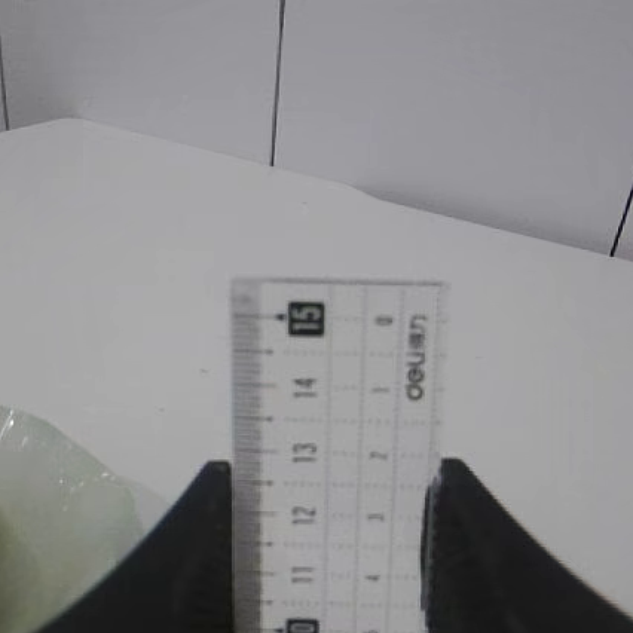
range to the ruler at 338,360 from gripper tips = 21mm.
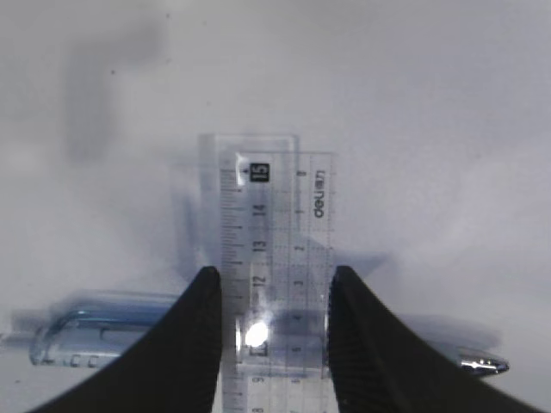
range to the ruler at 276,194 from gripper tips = 25mm.
